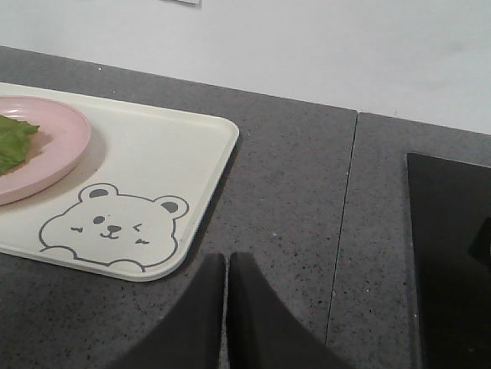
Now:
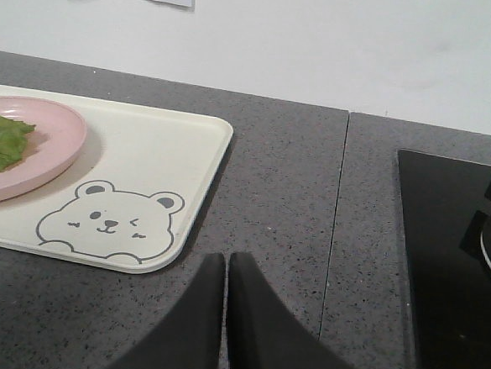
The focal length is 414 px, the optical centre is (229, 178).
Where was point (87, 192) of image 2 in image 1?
[91, 195]
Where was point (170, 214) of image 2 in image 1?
[174, 219]
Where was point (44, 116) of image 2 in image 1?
[47, 116]
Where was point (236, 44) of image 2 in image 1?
[242, 43]
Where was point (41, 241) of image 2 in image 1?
[44, 247]
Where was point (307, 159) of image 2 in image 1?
[314, 161]
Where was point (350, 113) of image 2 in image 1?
[358, 113]
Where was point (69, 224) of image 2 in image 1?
[72, 229]
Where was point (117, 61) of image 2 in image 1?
[123, 59]
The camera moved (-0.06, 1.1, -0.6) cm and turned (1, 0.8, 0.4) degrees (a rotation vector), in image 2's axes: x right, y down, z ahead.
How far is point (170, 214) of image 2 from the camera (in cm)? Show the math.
In image 1: (174, 219)
Lens distortion: small
With the camera's turn undone = (174, 219) rotated by (-1, -0.8, -0.4) degrees = (168, 227)
Disparity in y = 227 - 214 = 13 px
Pixels from centre = 227 - 178 = 49 px
Depth = (focal length * move down - pixels from centre * move ahead) / disparity = (414 * 1.1 - 49 * (-0.6)) / 13 = (455.4 - (-29.4)) / 13 = 484.8 / 13 = 37.3 cm
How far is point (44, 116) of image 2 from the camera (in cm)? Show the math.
In image 1: (47, 116)
Lens distortion: small
With the camera's turn undone = (47, 116) rotated by (-1, -0.8, -0.4) degrees = (40, 124)
Disparity in y = 124 - 116 = 8 px, too small to triangulate
Depth by eye ~ 48.4 cm
